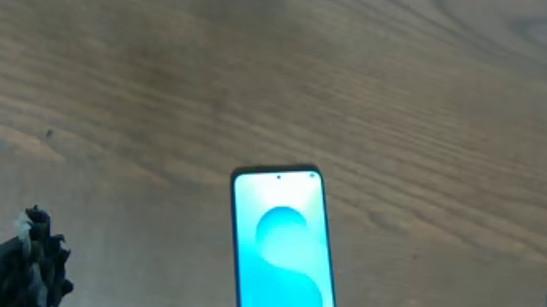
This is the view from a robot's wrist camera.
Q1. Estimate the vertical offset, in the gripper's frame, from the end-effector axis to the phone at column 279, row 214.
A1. 195 millimeters down

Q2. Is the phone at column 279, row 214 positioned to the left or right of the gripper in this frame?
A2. left

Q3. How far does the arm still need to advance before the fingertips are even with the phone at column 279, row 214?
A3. about 250 millimeters

